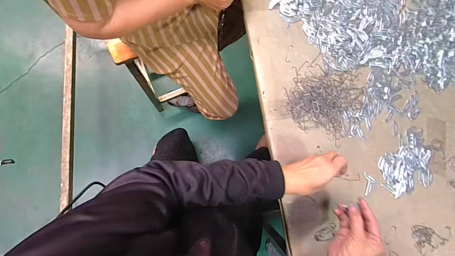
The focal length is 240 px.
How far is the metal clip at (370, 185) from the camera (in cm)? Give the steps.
Edge pixels: (365, 172), (366, 196)
Physical size ≈ 5.5 cm
Apparent size = √((366 - 365)² + (196 - 172)²) = 24 px
Distance = focal length · physical size / apparent size = 240 · 5.5 / 24 = 55.0 cm
